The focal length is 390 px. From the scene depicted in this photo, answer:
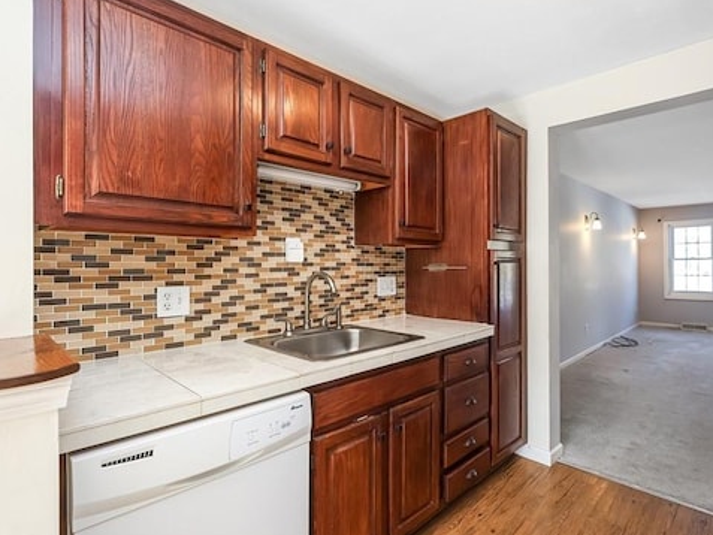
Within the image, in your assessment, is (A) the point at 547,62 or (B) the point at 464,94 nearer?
(A) the point at 547,62

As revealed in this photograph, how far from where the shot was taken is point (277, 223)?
2.01m

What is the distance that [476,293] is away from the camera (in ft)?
7.45

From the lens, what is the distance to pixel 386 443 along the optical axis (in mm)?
1614

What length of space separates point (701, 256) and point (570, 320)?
14.7ft

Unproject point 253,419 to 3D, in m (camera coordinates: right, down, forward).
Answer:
(-0.30, 0.46, 1.19)

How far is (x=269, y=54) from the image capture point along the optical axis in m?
1.63

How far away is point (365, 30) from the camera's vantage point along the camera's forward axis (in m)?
1.86

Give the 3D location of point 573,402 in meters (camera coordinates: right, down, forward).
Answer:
(2.04, 1.27, 3.51)

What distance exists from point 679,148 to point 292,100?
4.04 metres

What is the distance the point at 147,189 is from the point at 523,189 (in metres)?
2.16

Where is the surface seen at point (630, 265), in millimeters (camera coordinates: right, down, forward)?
(5340, -43, 7203)

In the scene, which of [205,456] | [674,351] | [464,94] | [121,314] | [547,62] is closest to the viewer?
[205,456]

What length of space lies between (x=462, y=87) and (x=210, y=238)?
1814 millimetres

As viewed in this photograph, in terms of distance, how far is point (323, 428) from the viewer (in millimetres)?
1401

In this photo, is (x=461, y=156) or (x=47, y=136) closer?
(x=47, y=136)

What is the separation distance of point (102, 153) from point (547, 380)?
260 cm

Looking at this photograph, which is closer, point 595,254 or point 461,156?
point 461,156

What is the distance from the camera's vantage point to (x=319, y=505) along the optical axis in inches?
54.2

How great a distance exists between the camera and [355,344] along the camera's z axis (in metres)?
2.17

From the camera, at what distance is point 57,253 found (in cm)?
142

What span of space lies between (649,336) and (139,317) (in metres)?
7.83

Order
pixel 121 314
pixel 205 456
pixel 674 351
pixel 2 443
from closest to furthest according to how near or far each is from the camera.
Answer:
pixel 2 443 < pixel 205 456 < pixel 121 314 < pixel 674 351
